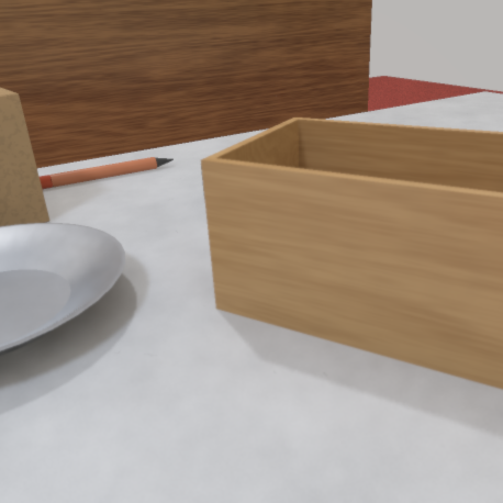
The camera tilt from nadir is 63°.
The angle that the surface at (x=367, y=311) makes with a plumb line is 0°.
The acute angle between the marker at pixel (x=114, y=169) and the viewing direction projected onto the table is 65°.
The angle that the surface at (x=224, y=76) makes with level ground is 90°.
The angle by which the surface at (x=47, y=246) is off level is 31°.
